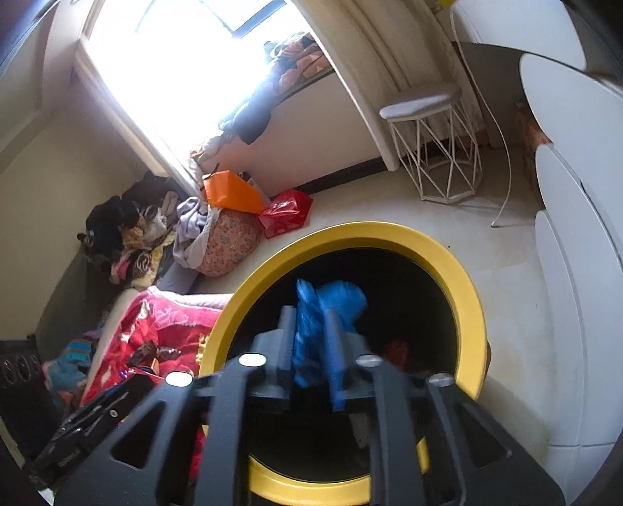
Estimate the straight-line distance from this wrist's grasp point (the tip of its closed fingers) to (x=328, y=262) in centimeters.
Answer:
15.0

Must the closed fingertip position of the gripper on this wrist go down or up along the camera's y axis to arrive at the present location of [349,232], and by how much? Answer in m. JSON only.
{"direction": "up", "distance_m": 0.061}

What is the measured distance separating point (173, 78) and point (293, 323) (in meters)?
2.357

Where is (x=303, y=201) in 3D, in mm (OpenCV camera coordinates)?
(-44, -350, 1523)

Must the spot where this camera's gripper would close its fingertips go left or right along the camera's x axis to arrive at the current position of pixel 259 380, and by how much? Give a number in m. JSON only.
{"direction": "left", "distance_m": 0.018}

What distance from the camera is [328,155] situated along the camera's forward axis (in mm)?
1349

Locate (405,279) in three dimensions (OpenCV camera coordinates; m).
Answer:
(0.095, 0.024, 0.223)

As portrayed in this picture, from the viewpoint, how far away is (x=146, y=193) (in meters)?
1.571

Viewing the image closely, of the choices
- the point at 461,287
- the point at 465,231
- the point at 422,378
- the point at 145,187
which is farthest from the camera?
the point at 145,187

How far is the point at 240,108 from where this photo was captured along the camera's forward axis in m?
1.209

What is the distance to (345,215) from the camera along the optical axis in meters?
1.252

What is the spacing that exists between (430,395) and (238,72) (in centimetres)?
194.1

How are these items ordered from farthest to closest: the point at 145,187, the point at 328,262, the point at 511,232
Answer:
the point at 145,187
the point at 511,232
the point at 328,262

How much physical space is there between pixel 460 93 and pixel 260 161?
4.210 ft

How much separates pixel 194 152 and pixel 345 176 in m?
1.251

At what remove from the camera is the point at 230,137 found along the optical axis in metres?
1.412

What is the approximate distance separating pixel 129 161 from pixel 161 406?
2.903m

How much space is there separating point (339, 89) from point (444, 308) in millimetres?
1200

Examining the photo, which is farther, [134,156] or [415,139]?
[134,156]

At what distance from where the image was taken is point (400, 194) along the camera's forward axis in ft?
3.569

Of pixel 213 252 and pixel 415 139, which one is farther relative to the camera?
pixel 213 252

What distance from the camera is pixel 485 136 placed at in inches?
33.64

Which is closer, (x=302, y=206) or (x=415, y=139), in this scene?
(x=415, y=139)

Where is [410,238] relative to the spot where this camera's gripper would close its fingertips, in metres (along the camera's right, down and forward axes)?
(0.089, -0.051, 0.071)

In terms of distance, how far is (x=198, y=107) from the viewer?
160.7 centimetres

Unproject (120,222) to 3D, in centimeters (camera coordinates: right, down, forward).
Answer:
(-141.9, -24.6, 137.1)

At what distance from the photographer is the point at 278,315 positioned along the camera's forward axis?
0.950 feet
